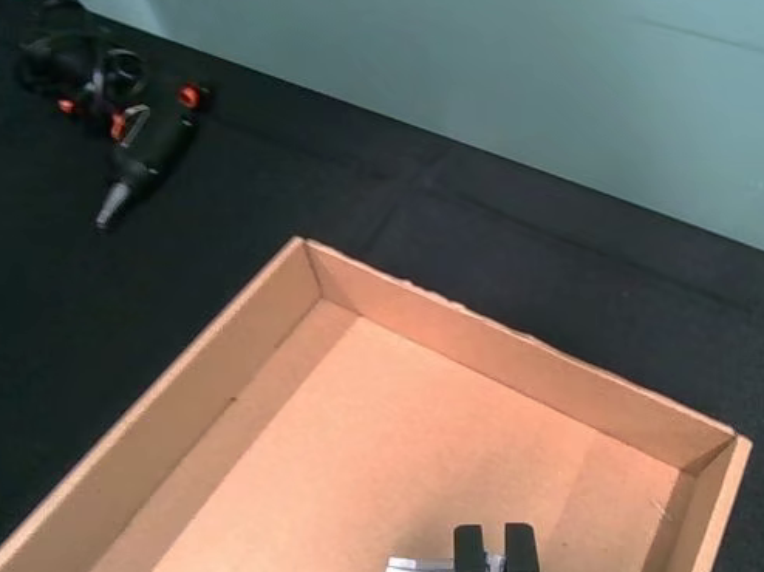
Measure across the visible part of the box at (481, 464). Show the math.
Real span ≈ 23.3 cm
Edge pixels: (76, 467), (745, 463)
Apparent span = √((745 - 76)² + (467 - 463)²) = 669 px
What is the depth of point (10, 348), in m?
0.291
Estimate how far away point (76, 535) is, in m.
0.218
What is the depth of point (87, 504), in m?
0.217
